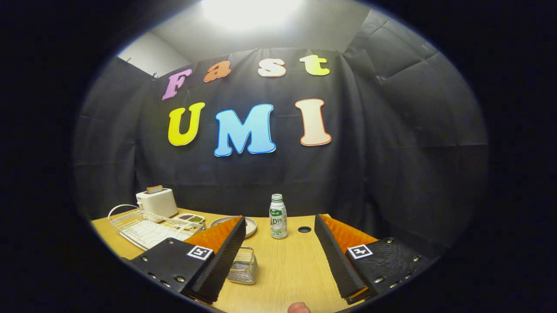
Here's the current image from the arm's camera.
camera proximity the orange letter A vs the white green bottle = white green bottle
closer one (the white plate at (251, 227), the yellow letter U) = white plate
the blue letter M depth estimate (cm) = 72.7
